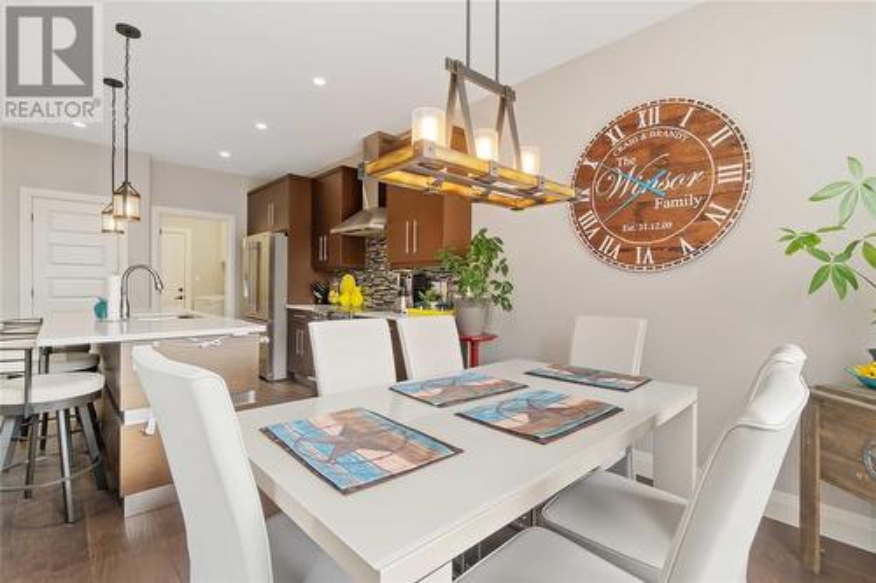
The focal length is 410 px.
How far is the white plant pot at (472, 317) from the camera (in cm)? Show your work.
Endpoints: (472, 299), (472, 336)
Actual span ~ 28.9 cm
Apparent span = 336 - 299 = 37 px
Distance from the camera = focal length * actual span / apparent span = 410 * 28.9 / 37 = 320.2 cm
